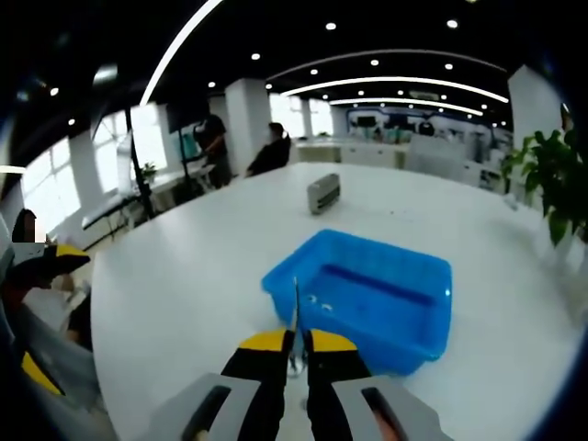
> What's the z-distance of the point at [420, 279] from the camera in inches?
7.4
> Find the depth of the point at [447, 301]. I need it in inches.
4.9
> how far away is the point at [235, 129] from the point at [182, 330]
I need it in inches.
153.3
